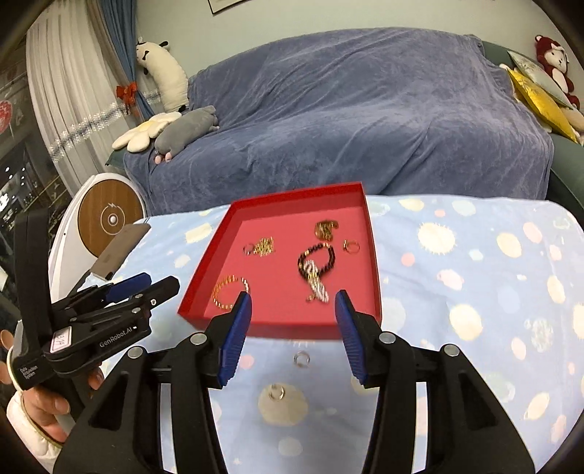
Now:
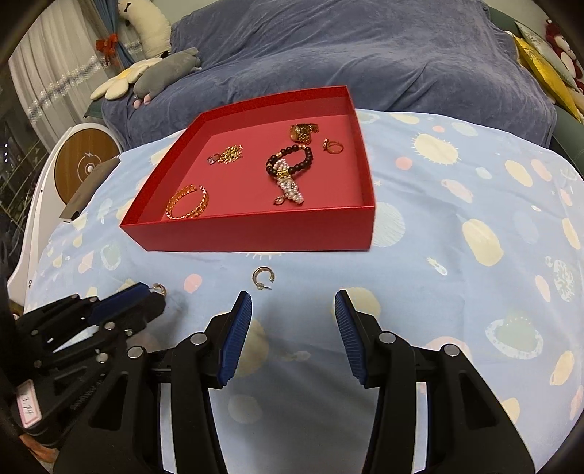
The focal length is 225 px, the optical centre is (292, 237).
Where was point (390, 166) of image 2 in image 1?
[397, 263]
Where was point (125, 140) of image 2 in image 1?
[147, 195]
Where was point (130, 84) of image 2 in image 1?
[151, 139]
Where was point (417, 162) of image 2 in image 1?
[419, 256]
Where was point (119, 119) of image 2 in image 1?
[141, 173]
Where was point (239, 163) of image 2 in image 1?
[273, 257]
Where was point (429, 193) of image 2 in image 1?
[426, 286]
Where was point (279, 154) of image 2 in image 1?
[307, 252]
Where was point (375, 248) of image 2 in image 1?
hidden
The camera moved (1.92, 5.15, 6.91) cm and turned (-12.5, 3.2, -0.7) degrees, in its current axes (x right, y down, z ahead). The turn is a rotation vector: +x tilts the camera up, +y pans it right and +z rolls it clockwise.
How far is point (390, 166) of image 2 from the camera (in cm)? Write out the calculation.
Match in image 1: (397, 263)
Lens distortion: too large to triangulate
Depth ≈ 21.9 cm
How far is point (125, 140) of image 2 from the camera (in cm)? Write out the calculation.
Match in image 1: (147, 195)
Lens distortion: too large to triangulate
Depth ≈ 92.3 cm
